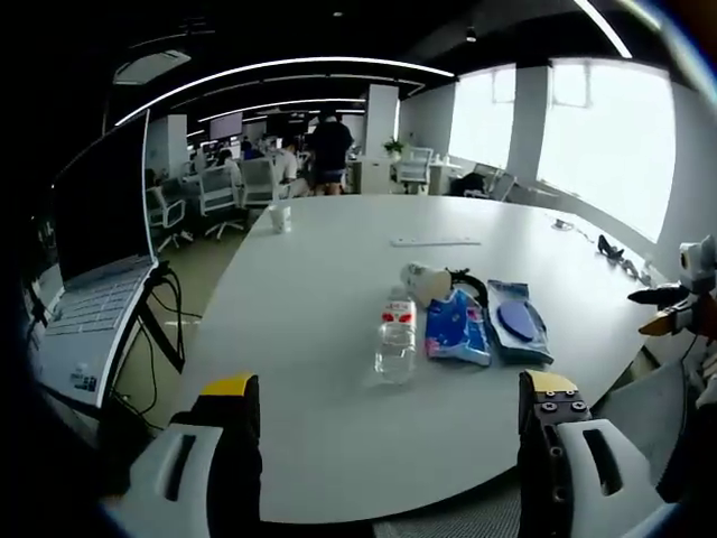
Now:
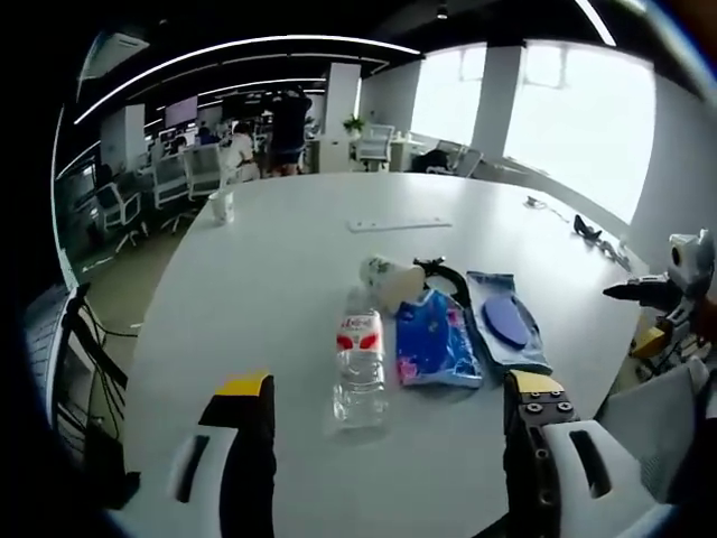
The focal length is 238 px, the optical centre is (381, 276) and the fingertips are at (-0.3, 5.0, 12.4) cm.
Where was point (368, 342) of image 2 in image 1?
[405, 318]
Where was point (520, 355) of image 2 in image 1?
[526, 346]
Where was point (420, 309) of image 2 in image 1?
[446, 305]
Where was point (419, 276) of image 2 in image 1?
[447, 279]
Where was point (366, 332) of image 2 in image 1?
[404, 312]
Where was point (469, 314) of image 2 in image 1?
[486, 312]
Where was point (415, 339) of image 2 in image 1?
[440, 326]
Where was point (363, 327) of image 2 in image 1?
[402, 309]
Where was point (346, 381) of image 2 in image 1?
[385, 349]
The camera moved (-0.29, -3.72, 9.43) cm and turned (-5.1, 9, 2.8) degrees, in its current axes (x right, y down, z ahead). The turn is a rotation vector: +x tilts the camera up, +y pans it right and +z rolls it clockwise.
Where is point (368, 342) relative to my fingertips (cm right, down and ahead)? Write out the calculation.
In image 1: (405, 318)
Lens distortion: small
Without the rotation = (405, 318) rotated by (5.1, -9, -2.8) degrees = (369, 296)
Parallax in y = 296 − 342 = -46 px
Pixels from centre = 296 − 276 = 20 px
Depth = (focal length × move down − pixels from centre × move ahead) / parallax = (238 × (-3.72) − 20 × 9.43) / (-46) = (-885.36 − 188.6) / (-46) = -1073.96 / (-46) = 23.3 cm
Right of the camera ≈ -1.3 cm
Down from the camera ≈ 6.7 cm
From the fingertips = (right, down, depth) − fingertips = (-1.3, 6.7, 23.3) − (-0.3, 5.0, 12.4) = (-1.0, 1.7, 10.9) cm
Between the fingers? no
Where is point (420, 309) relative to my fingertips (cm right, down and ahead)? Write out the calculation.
In image 1: (446, 305)
Lens distortion: small
Without the rotation = (446, 305) rotated by (5.1, -9, -2.8) degrees = (408, 281)
Parallax in y = 281 − 309 = -28 px
Pixels from centre = 281 − 276 = 5 px
Depth = (focal length × move down − pixels from centre × move ahead) / parallax = (238 × (-3.72) − 5 × 9.43) / (-28) = (-885.36 − 47.15) / (-28) = -932.51 / (-28) = 33.3 cm
Right of the camera ≈ 5.5 cm
Down from the camera ≈ 4.8 cm
From the fingertips = (right, down, depth) − fingertips = (5.5, 4.8, 33.3) − (-0.3, 5.0, 12.4) = (5.8, -0.2, 20.9) cm
Between the fingers? no
